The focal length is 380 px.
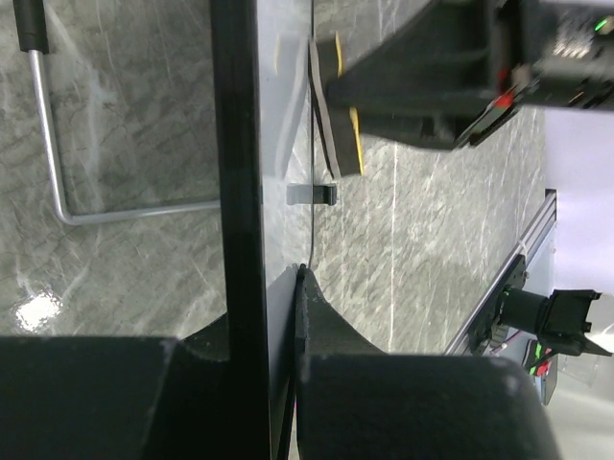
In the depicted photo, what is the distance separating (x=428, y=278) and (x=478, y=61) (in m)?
0.30

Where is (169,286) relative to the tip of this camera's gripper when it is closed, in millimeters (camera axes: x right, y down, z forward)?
(-75, 14, 74)

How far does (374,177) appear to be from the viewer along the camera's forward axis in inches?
13.30

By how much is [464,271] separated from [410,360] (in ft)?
1.71

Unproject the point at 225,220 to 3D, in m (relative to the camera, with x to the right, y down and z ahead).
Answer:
(-0.013, -0.002, 0.062)

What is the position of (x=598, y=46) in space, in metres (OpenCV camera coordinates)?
(0.149, -0.095, 0.190)

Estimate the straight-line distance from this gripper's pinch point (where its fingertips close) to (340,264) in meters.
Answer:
0.18

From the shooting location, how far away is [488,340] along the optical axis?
1.944 feet

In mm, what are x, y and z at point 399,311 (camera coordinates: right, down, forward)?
(103, 87, 410)

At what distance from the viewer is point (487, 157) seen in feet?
1.63

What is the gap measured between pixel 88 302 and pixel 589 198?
2.748 ft

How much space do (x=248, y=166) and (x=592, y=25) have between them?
0.729 ft

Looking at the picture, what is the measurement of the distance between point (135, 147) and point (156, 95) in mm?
30

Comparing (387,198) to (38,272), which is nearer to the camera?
(38,272)

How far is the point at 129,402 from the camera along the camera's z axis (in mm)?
31

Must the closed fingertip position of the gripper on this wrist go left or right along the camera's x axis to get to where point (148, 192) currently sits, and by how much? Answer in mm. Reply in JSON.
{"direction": "left", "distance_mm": 80}

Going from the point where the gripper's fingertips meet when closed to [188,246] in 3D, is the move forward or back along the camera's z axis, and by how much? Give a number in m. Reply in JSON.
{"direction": "forward", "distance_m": 0.078}

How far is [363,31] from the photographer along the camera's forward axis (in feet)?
0.97

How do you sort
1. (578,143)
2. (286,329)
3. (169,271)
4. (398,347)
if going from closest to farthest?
1. (286,329)
2. (169,271)
3. (398,347)
4. (578,143)

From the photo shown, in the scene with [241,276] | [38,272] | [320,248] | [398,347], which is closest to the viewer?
[241,276]

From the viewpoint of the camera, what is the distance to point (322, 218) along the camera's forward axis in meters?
0.30

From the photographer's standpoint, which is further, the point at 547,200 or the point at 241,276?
the point at 547,200

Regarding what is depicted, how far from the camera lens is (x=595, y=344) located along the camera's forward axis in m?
0.48

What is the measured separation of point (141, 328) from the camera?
0.22 metres

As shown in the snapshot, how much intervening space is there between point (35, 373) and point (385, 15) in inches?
13.83

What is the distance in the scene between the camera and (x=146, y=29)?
0.19 meters

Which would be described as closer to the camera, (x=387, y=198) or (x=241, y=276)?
(x=241, y=276)
